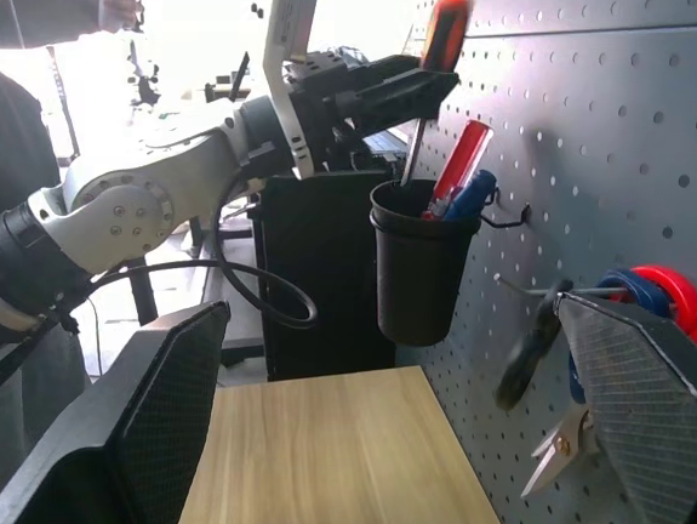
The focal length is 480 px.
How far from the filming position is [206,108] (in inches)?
11.54

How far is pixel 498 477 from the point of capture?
41.0cm

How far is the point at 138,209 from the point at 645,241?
268mm

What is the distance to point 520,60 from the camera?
34.3cm

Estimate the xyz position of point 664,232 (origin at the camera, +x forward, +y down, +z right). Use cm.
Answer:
(22.4, -1.4, 14.9)

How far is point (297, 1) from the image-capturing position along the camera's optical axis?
0.24m

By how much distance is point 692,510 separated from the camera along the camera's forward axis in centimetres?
6.5

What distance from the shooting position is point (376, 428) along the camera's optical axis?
521mm

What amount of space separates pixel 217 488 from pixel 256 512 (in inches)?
1.98

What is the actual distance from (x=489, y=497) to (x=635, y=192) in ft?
1.02

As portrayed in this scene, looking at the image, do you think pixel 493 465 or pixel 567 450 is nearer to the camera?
pixel 567 450

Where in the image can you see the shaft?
[413,152]

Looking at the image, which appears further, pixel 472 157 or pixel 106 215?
pixel 472 157

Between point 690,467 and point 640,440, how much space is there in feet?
0.04

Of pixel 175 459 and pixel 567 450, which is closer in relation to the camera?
pixel 175 459

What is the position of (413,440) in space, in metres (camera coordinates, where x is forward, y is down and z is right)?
(0.503, 0.190, 0.069)

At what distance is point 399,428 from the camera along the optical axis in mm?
520

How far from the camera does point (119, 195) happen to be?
26.5 centimetres
